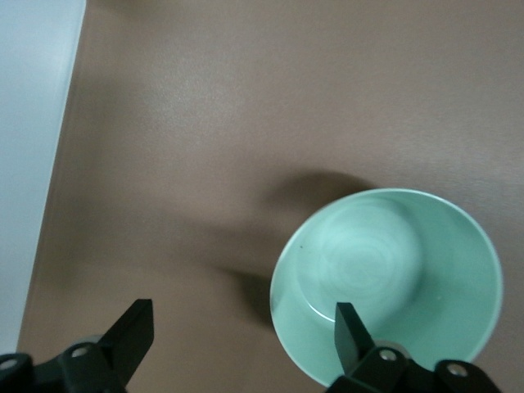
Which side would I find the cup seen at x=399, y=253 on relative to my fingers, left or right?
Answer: That's right.
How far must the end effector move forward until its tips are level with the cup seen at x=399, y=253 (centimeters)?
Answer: Estimated 4.0 cm.
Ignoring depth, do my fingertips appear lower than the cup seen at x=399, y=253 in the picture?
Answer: Yes.
